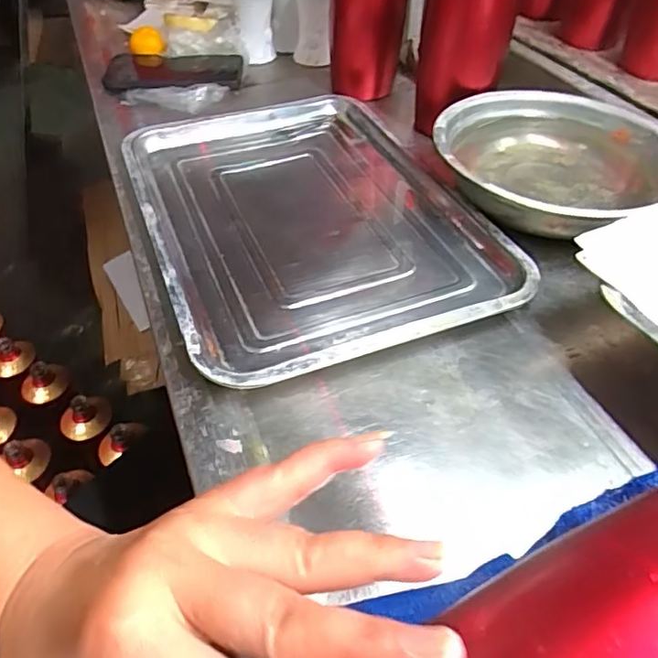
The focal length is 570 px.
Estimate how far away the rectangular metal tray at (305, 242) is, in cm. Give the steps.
Edge pixels: (189, 362), (530, 257)
True size ≈ 30.3 cm
Apparent size = √((530 − 189)² + (362 − 257)²) = 357 px
Depth = focal length × true size ÷ apparent size = 570 × 30.3 ÷ 357 = 48.4 cm
